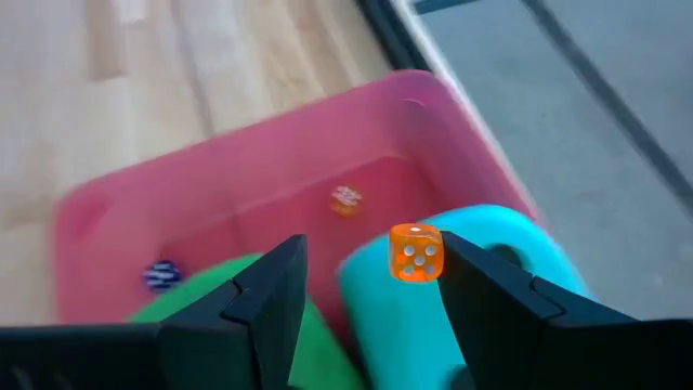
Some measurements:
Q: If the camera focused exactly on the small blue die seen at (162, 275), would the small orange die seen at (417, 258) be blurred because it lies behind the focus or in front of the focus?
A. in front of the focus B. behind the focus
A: A
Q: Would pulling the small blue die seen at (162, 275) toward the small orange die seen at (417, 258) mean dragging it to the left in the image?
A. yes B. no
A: B
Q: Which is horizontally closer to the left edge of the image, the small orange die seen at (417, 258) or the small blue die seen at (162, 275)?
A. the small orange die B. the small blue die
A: B
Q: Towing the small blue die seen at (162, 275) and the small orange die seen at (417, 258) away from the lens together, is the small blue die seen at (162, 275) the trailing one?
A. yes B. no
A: B
